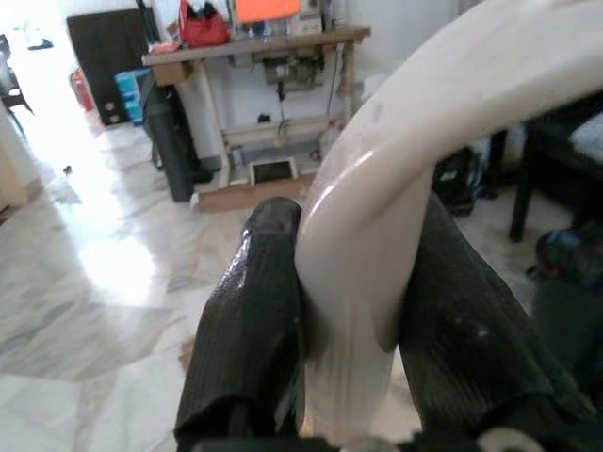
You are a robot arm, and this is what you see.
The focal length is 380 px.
> How far off is the surface at (454, 72) from whoever took this picture, in cm? Digits only.
8.2
> Can you tell how far the surface at (491, 26) is from the camera, in cm? Digits only.
7.7
> Given 4 cm, is the surface at (467, 67) nearer the camera than that?
No
> The surface at (529, 60) is how far from the camera, in cm? Digits only.
7.1
> Work out how far the surface at (397, 316) is from the camera's viewpoint. (Unit: cm) Digits only.
7.2
